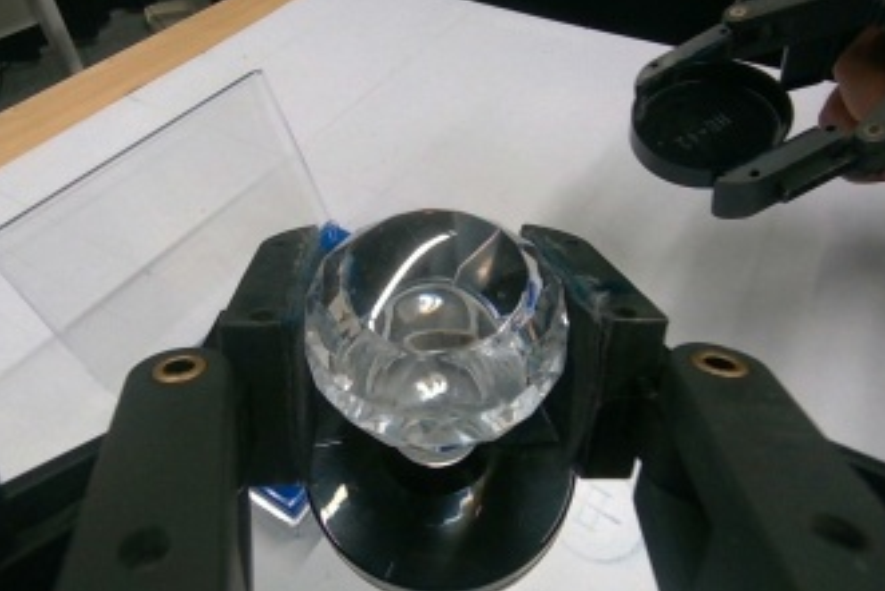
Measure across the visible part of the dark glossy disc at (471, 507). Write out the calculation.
Actual size ≈ 4.2 cm
Opposite edges: (313, 503), (564, 510)
Size in the image = sqrt((564 - 313)^2 + (510 - 503)^2) = 251 px
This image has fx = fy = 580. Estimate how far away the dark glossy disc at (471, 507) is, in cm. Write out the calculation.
Depth = focal length * actual size / size in the image = 580 * 4.2 / 251 = 9.7 cm
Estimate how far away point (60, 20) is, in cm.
150.9
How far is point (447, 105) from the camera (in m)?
0.412
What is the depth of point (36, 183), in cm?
35.4
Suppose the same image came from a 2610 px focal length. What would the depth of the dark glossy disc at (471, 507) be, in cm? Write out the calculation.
Depth = focal length * actual size / size in the image = 2610 * 4.2 / 251 = 43.7 cm
